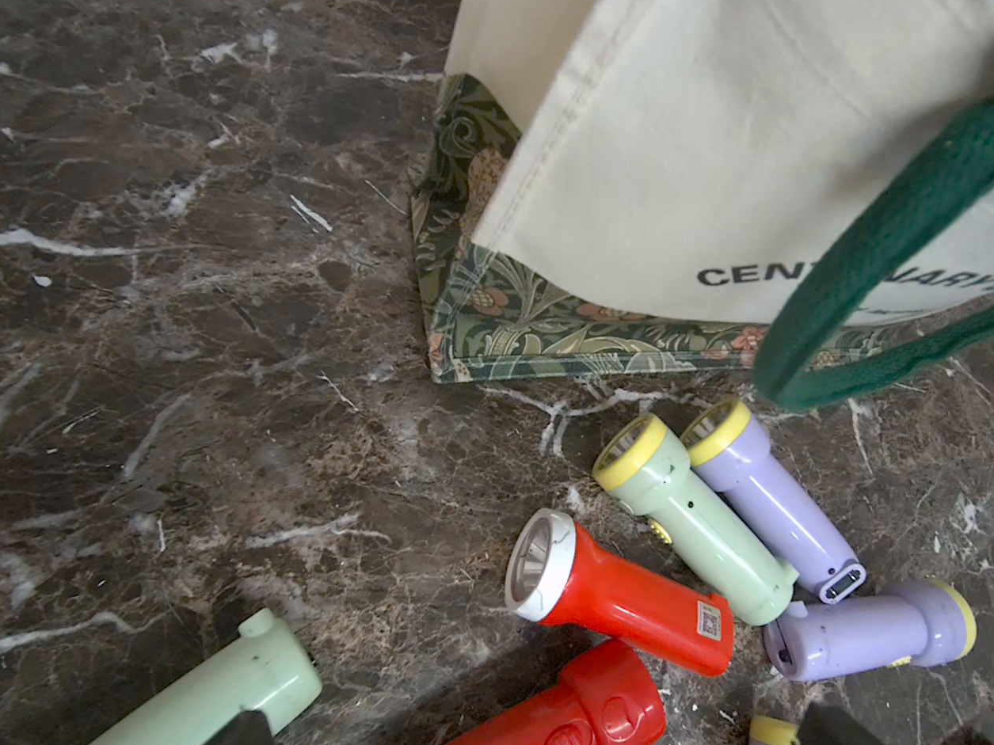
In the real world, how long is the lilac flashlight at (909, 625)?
0.123 m
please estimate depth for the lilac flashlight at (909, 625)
0.301 m
